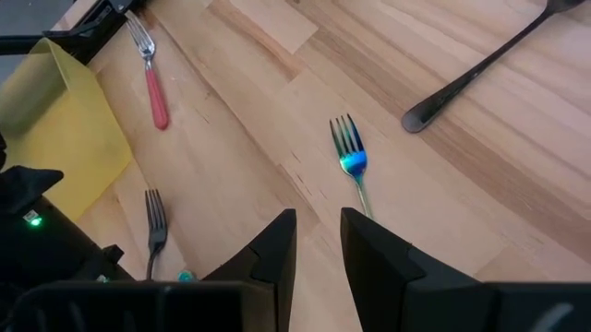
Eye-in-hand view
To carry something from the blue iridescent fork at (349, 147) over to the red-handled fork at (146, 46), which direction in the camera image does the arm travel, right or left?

left

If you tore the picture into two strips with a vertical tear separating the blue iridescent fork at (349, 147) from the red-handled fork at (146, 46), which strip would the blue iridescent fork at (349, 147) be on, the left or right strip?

right

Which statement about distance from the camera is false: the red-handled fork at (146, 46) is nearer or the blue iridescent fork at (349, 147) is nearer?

the red-handled fork is nearer

